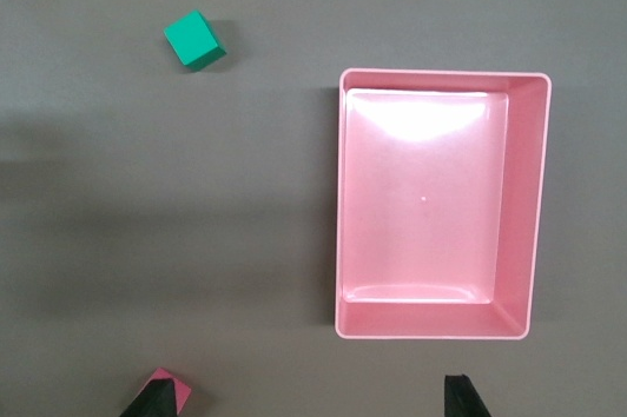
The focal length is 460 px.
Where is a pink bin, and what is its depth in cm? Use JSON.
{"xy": [532, 205], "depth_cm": 55.3}
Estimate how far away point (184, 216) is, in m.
0.635
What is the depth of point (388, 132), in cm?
61.9
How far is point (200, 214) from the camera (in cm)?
63.5
